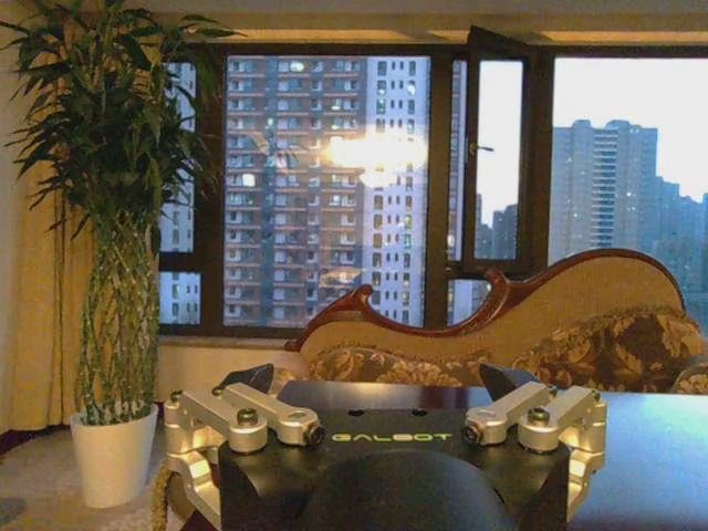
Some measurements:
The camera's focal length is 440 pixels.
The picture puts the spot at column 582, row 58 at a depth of 2.36m.
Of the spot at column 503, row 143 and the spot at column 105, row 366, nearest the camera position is the spot at column 105, row 366.
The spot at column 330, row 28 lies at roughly 2.19m from the camera.
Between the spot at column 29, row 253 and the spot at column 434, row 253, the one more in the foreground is the spot at column 29, row 253.
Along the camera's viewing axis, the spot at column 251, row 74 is 2.35m out.
